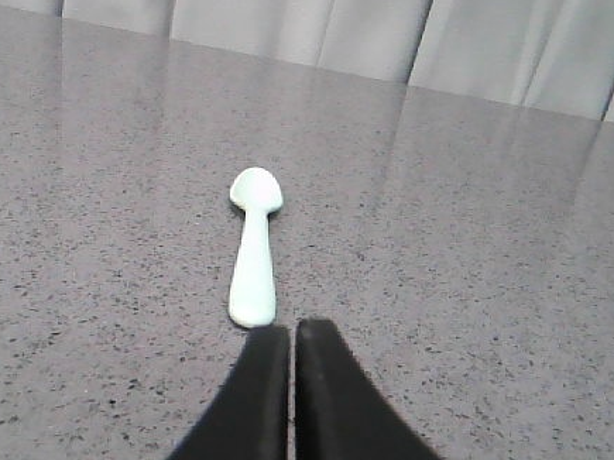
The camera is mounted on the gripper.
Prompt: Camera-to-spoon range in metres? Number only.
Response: 0.420

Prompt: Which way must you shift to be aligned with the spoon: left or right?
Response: left

